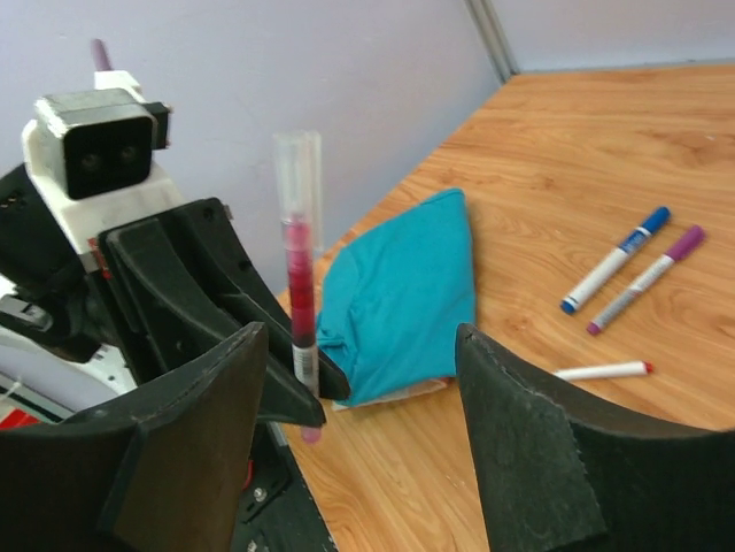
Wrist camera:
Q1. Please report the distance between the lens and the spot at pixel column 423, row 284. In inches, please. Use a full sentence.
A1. The distance between the lens and the spot at pixel column 423, row 284 is 21.2 in.

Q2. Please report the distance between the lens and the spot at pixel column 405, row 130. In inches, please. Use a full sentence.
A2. The distance between the lens and the spot at pixel column 405, row 130 is 33.3 in.

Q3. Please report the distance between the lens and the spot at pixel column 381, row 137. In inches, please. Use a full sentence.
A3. The distance between the lens and the spot at pixel column 381, row 137 is 32.7 in.

